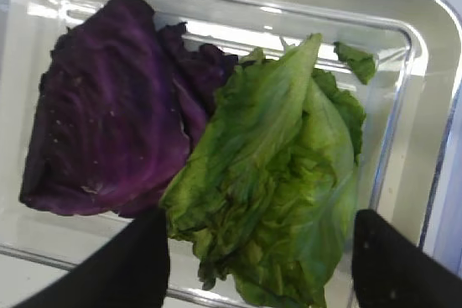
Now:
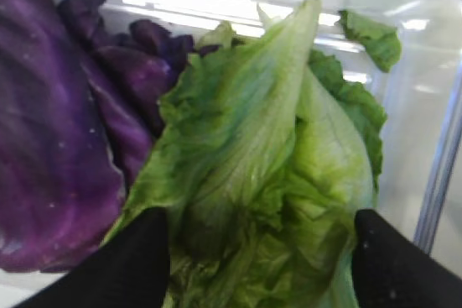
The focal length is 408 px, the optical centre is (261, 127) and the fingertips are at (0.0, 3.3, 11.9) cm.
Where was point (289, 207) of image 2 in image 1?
[297, 164]
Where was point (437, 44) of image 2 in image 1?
[398, 66]
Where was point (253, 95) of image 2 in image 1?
[274, 95]
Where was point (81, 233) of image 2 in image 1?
[158, 178]
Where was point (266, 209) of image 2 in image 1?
[281, 164]
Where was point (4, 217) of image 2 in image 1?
[108, 165]
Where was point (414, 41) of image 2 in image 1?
[384, 64]
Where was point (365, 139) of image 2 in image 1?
[349, 129]
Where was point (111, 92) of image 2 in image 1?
[185, 87]
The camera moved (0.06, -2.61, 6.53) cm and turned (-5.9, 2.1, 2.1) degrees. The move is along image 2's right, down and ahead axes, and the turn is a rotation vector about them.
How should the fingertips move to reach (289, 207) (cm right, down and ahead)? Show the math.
Same point in image 1: (297, 164)
Lens distortion: small
Corrected for the turn = (297, 164) rotated by (5.9, -2.1, -2.1) degrees = (282, 121)
Shift in y = 121 - 207 = -86 px
Pixels from centre = 121 - 127 = -6 px
Depth = (focal length * move down - pixels from centre * move ahead) / shift = (408 * (-2.61) - (-6) * 6.53) / (-86) = (-1064.88 - (-39.18)) / (-86) = -1025.7 / (-86) = 11.9 cm
Right of the camera = (x - centre x) * depth / focal length = (289 - 261) * 11.9 / 408 = 0.8 cm
Down from the camera = (y - centre y) * depth / focal length = (207 - 127) * 11.9 / 408 = 2.3 cm
Offset = (right, down, depth) - fingertips = (0.8, 2.3, 11.9) - (0.0, 3.3, 11.9) = (0.8, -1.0, 0.0) cm
Between the fingers? yes
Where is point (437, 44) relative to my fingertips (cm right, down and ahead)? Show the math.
Same point in image 1: (398, 66)
Lens distortion: small
Corrected for the turn = (398, 66) rotated by (5.9, -2.1, -2.1) degrees = (381, 18)
Shift in x = 381 - 437 = -56 px
Pixels from centre = 381 - 261 = 120 px
Depth = (focal length * move right - pixels from centre * move ahead) / shift = (408 * 0.06 - 120 * 6.53) / (-56) = (24.48 - 783.6) / (-56) = -759.12 / (-56) = 13.6 cm
Right of the camera = (x - centre x) * depth / focal length = (437 - 261) * 13.6 / 408 = 5.9 cm
Down from the camera = (y - centre y) * depth / focal length = (44 - 127) * 13.6 / 408 = -2.8 cm
Offset = (right, down, depth) - fingertips = (5.9, -2.8, 13.6) - (0.0, 3.3, 11.9) = (5.9, -6.1, 1.7) cm
Between the fingers? no
